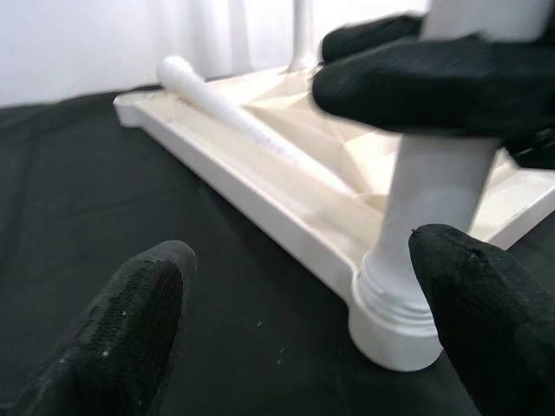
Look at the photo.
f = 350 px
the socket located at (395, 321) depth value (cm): 15.3
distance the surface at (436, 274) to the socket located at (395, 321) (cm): 7.8
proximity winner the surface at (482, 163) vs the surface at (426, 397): surface at (482, 163)
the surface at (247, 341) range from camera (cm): 18.8
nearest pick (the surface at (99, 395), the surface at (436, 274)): surface at (99, 395)
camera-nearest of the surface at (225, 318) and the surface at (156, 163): surface at (225, 318)
